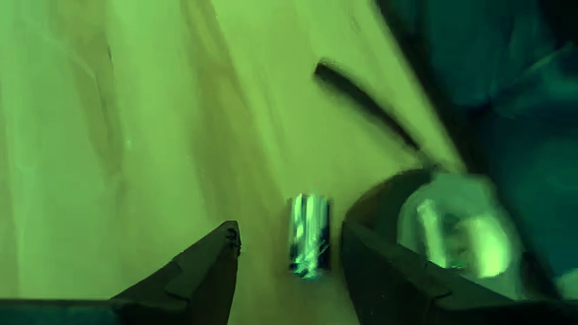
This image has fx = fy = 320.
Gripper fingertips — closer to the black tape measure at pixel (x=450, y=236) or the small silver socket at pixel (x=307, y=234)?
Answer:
the small silver socket
